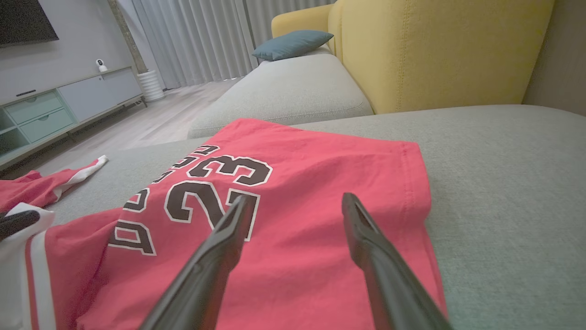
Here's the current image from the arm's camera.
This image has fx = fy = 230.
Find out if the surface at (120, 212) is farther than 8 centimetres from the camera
yes
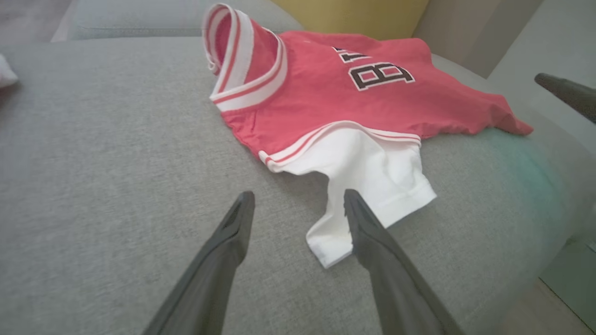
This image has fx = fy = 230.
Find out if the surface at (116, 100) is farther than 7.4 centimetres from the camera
yes
